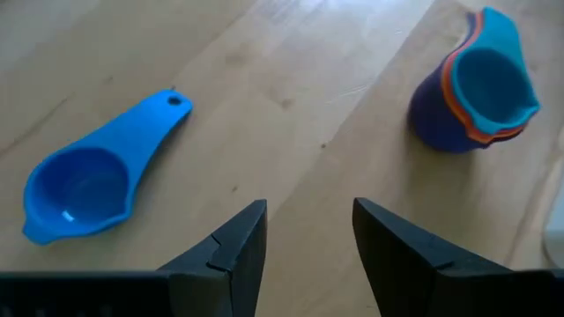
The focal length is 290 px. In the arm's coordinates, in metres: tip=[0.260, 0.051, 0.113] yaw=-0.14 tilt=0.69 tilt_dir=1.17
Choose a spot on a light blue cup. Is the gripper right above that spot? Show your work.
Light blue cup: pixel (81, 187)
Spot straight below the gripper: (265, 233)
Error right in the picture ≈ -0.137 m
Error up in the picture ≈ 0.030 m
Picture right, in the arm's axes = (cos(yaw), sin(yaw)) = (cos(-0.14), sin(-0.14)) = (0.990, -0.140)
Picture up, in the arm's axes = (-sin(yaw), cos(yaw)) = (0.140, 0.990)
Move = error right × picture right + error up × picture up = -0.137 × (0.990, -0.140) + 0.030 × (0.140, 0.990) = (-0.131, 0.049) m
New position = tip + move = (0.260, 0.051) + (-0.131, 0.049) = (0.129, 0.100) m
Distance to move = √((-0.131)² + 0.049²) = 0.140 m
Lined up (within 0.02 m)? 0.140 ≥ 0.02, so no
